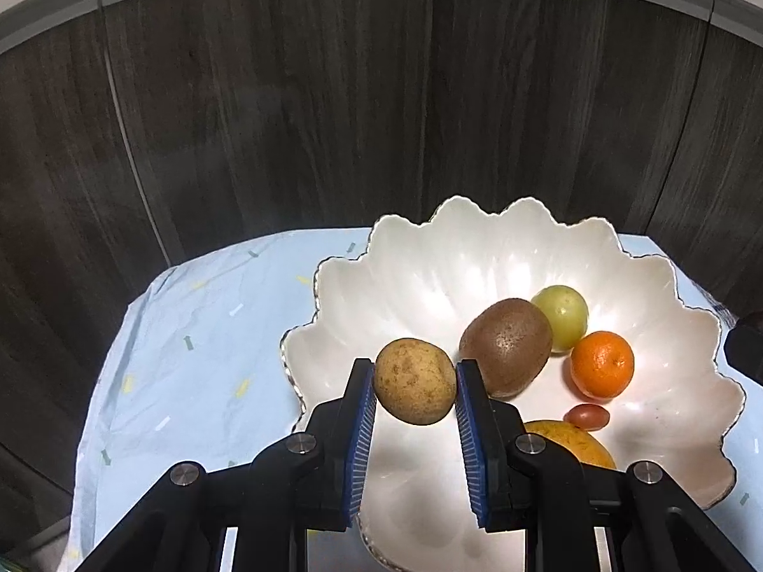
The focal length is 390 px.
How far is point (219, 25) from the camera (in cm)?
30.9
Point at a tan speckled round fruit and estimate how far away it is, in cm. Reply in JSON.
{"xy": [415, 389], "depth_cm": 10.5}
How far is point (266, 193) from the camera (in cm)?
47.3
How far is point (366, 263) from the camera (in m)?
0.269
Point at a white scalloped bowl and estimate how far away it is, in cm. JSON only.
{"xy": [662, 284], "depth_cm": 26.1}
